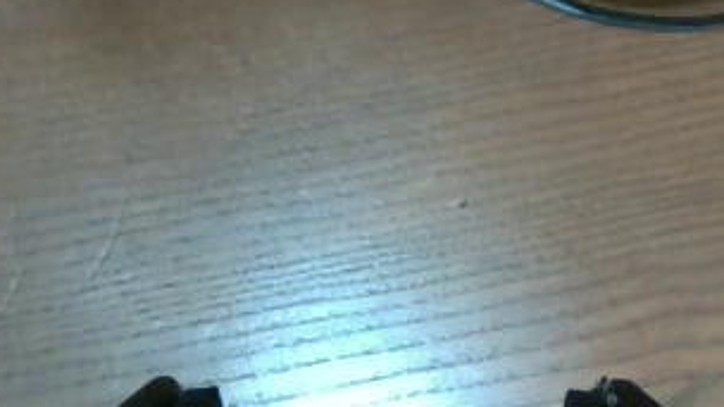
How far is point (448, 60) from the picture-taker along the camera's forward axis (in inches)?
8.42

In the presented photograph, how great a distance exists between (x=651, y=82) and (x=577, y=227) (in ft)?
0.160

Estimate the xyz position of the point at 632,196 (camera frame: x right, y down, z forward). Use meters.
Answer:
(0.082, -0.002, 0.233)

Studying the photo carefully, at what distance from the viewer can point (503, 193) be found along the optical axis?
225 millimetres

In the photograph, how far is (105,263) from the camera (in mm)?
210

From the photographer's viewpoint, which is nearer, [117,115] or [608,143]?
[117,115]

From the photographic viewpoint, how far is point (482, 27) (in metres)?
0.213

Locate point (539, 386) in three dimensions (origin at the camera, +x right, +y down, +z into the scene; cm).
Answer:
(5.5, 5.6, 24.1)

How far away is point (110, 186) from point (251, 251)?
0.041m

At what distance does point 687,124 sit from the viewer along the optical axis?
231 mm

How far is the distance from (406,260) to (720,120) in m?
0.107

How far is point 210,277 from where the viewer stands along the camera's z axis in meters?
0.216

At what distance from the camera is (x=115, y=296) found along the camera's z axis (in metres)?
0.212

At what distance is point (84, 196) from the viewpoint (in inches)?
8.07

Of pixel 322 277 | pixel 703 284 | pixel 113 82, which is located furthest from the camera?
pixel 703 284

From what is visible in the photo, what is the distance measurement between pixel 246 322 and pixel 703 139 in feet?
0.484

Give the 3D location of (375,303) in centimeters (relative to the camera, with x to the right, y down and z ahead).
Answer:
(0.4, 2.8, 22.6)

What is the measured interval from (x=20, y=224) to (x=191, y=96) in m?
0.055

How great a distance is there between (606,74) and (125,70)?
13.5 centimetres

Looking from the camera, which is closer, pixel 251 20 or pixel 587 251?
pixel 251 20

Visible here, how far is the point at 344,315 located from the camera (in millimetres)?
225

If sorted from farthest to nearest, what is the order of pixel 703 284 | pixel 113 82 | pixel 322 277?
pixel 703 284 > pixel 322 277 > pixel 113 82
